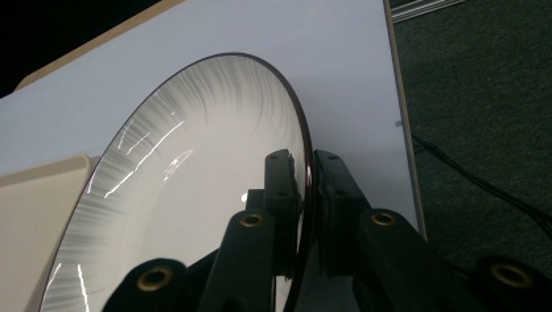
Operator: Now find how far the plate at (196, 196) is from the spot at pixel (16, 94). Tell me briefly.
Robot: ~589 millimeters
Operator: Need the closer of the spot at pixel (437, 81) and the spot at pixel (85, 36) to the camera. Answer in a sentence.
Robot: The spot at pixel (437, 81) sits closer.
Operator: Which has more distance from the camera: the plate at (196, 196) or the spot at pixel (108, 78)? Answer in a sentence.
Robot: That's the spot at pixel (108, 78).
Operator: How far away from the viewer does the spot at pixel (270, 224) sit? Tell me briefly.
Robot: Looks like 67 millimeters.
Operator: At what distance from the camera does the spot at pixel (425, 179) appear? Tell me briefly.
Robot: Somewhere near 739 millimeters.
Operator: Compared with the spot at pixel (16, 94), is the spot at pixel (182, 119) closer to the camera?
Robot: yes
